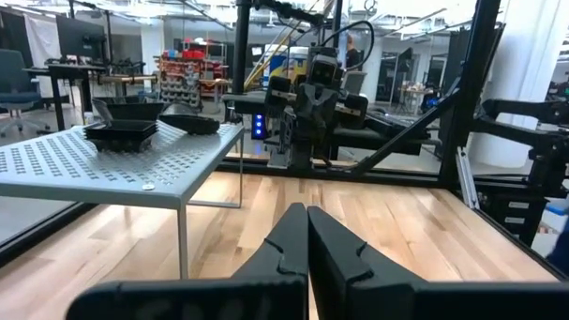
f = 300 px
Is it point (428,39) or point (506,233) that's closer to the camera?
point (506,233)

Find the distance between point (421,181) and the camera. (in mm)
798 millimetres

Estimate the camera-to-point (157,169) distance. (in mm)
293 millimetres

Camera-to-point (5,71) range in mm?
3139 millimetres

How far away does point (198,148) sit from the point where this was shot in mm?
375 millimetres

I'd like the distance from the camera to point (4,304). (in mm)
327 millimetres

